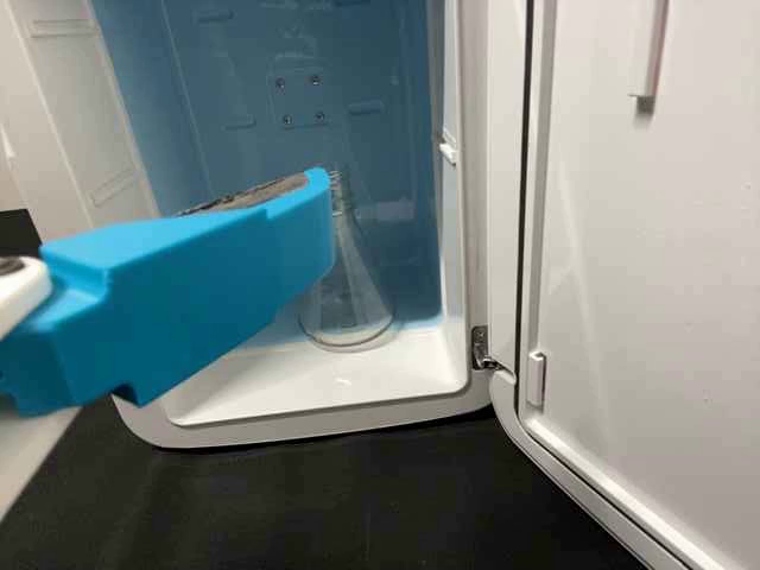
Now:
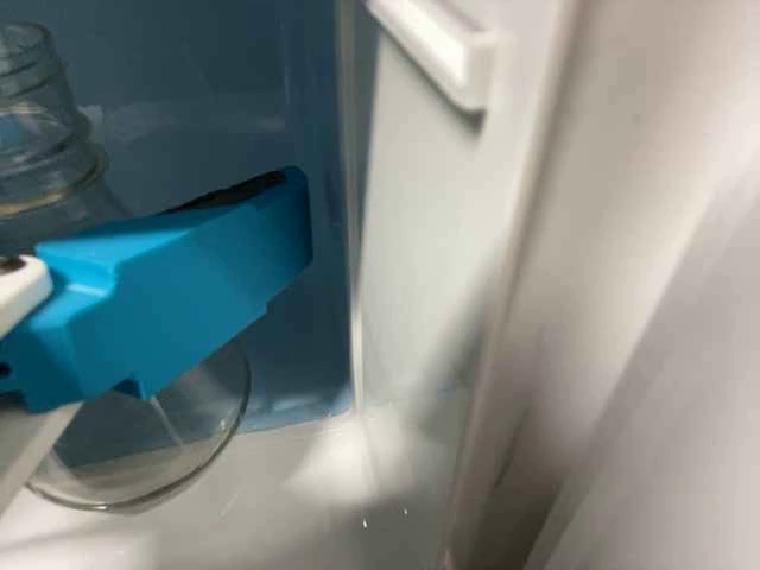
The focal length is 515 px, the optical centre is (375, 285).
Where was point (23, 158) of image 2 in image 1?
[338, 195]
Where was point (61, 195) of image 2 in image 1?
[345, 208]
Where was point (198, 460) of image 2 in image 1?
[376, 332]
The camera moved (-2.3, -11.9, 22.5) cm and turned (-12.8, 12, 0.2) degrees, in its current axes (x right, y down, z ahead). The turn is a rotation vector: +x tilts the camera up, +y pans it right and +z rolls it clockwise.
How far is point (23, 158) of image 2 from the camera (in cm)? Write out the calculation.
Same point in image 1: (338, 195)
Lens distortion: small
Corrected for the turn = (338, 195) rotated by (12.8, -12, -0.2) degrees = (219, 63)
Disparity in x = 219 - 23 = 196 px
Pixels from centre = 219 - 375 = -156 px
Depth = (focal length * move right - pixels from centre * move ahead) / disparity = (515 * (-2.3) - (-156) * 22.5) / 196 = (-1184.5 - (-3510)) / 196 = 2325.5 / 196 = 11.9 cm
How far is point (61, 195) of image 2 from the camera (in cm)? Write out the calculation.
Same point in image 1: (345, 208)
Lens distortion: small
Corrected for the turn = (345, 208) rotated by (12.8, -12, -0.2) degrees = (227, 79)
Disparity in x = 227 - 61 = 166 px
Pixels from centre = 227 - 375 = -148 px
Depth = (focal length * move right - pixels from centre * move ahead) / disparity = (515 * (-2.3) - (-148) * 22.5) / 166 = (-1184.5 - (-3330)) / 166 = 2145.5 / 166 = 12.9 cm
